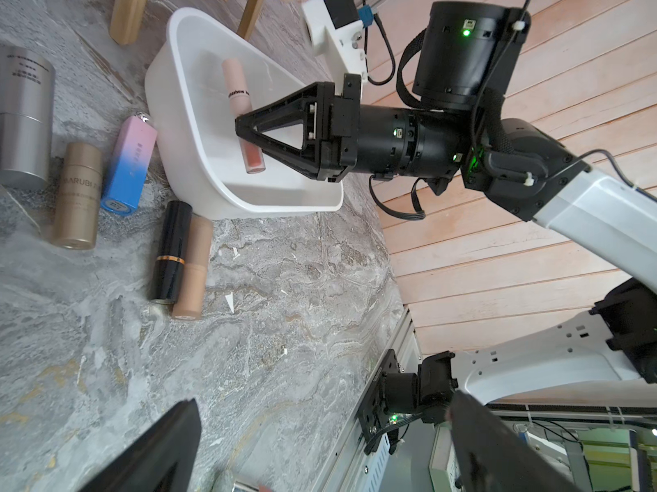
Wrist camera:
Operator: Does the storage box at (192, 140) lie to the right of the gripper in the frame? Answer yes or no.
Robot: no
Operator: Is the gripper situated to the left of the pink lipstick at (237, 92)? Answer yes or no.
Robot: no
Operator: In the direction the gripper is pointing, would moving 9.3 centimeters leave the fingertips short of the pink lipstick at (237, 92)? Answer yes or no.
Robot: yes
